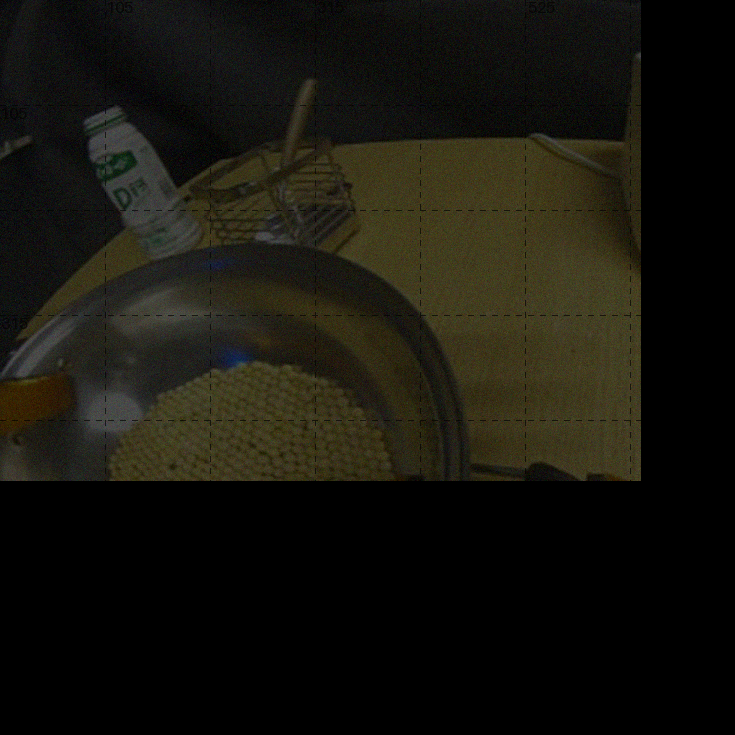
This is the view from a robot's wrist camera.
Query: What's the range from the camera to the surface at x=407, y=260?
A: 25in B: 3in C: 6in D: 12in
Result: D
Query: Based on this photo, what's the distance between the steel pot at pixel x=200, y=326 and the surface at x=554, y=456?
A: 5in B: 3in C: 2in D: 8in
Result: D
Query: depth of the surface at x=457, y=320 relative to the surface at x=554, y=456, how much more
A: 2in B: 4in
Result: B
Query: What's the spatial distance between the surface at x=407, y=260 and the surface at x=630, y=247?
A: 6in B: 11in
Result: A
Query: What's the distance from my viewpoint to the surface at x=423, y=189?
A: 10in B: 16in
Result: B
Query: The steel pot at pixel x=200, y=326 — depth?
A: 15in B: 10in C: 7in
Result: B
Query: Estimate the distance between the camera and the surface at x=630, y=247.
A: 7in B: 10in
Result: B
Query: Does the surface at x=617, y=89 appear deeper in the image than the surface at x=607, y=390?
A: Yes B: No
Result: A
